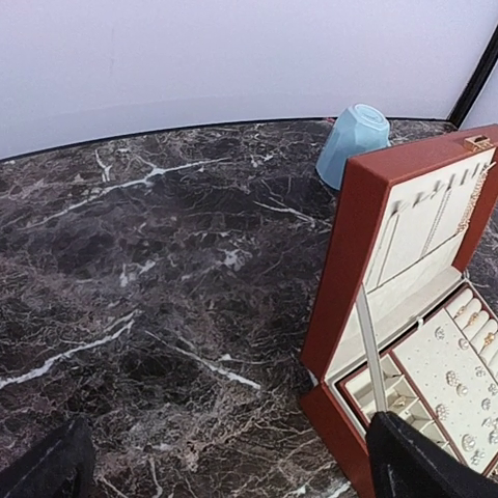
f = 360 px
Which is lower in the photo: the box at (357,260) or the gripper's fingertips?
the gripper's fingertips

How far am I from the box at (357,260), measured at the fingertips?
12.3 cm

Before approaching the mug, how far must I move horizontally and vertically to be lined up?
right 16.3 cm and up 4.5 cm

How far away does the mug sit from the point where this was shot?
42.1 cm

